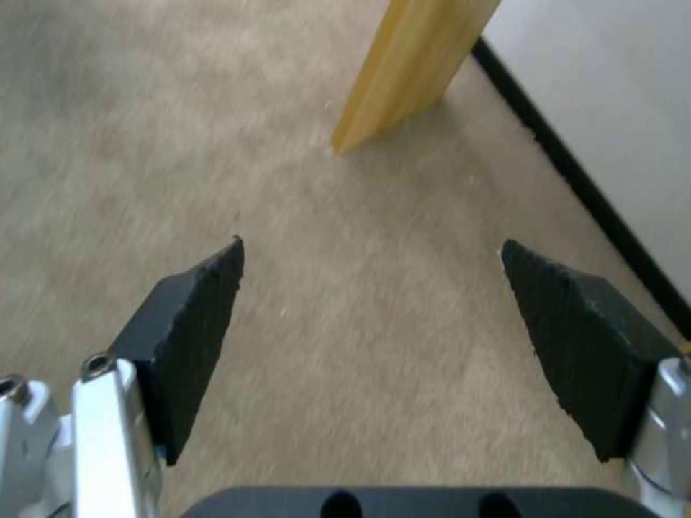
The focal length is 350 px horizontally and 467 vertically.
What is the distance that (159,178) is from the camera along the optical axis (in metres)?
0.465

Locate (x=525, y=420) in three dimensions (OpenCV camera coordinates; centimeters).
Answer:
(29.4, 19.5, 55.7)

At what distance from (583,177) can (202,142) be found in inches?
36.61

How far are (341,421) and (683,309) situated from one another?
3.095 feet

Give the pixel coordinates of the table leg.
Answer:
(414, 65)

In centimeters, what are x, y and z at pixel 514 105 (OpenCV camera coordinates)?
(47.6, -32.8, 96.3)

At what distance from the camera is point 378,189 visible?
2.070ft

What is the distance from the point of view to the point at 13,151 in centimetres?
40.4

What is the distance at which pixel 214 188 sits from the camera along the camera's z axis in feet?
1.623

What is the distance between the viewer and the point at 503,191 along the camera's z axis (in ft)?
2.625

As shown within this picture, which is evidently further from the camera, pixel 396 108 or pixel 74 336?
pixel 396 108

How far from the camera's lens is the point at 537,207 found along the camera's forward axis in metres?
0.833

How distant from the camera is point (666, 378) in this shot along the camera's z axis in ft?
0.239

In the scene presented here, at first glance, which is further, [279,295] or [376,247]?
[376,247]

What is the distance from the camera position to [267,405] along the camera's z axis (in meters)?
0.408

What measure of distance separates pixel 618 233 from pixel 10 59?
1237 mm

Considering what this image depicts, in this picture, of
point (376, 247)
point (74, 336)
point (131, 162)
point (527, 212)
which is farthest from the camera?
point (527, 212)

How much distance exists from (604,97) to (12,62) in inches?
44.60
